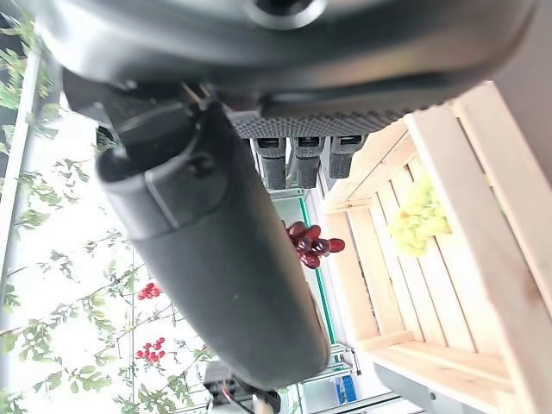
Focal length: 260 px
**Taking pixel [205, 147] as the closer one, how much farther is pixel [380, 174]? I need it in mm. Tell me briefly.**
436 mm farther.

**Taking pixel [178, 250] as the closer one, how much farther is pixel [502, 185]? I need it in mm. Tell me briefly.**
209 mm farther.

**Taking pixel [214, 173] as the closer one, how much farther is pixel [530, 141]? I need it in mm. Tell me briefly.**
226 mm farther.

